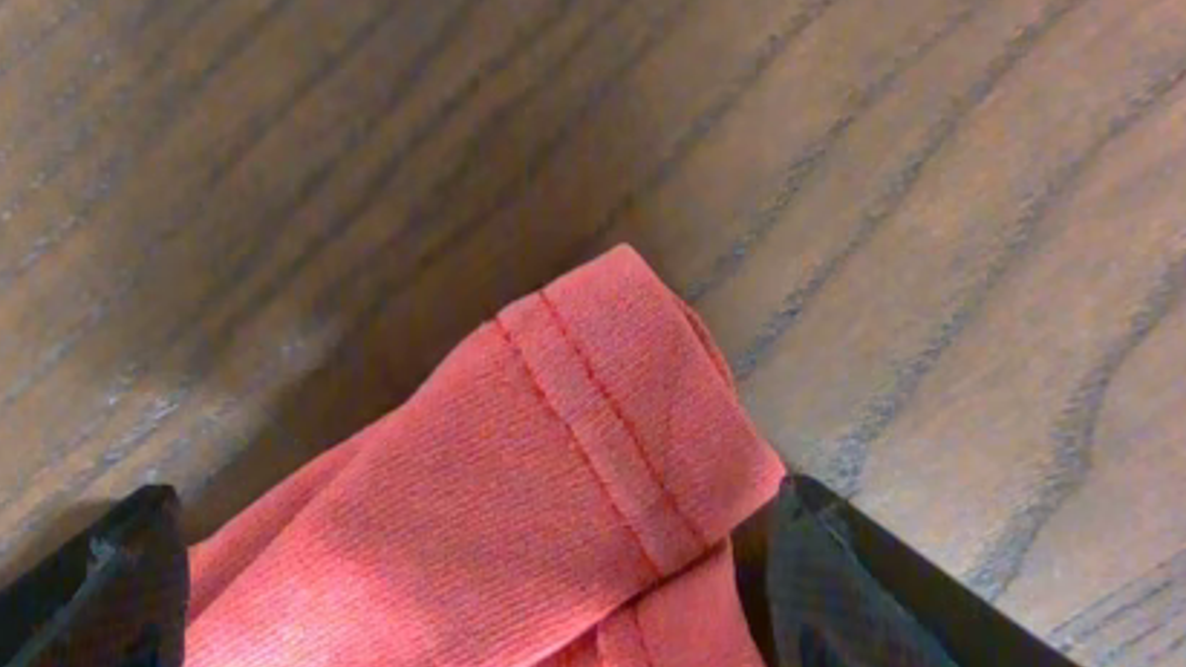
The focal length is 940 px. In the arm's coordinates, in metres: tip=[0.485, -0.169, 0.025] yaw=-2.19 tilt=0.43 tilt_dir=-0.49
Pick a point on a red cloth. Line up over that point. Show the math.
Red cloth: pixel (468, 584)
Where the gripper would land: (475, 521)
Error right in the picture: about -0.001 m
Error up in the picture: about -0.008 m
Picture right, in the arm's axes = (cos(yaw), sin(yaw)) = (cos(-2.19), sin(-2.19)) = (-0.580, -0.814)
Picture up, in the arm's axes = (-sin(yaw), cos(yaw)) = (0.814, -0.580)
Move = error right * picture right + error up * picture up = -0.001 * (-0.580, -0.814) + (-0.008) * (0.814, -0.580) = (-0.006, 0.005) m
New position = tip + move = (0.485, -0.169) + (-0.006, 0.005) = (0.479, -0.164) m
Distance to move = sqrt((-0.006)^2 + 0.005^2) = 0.008 m
Already lined up (within 0.02 m)? 0.008 < 0.02, so yes
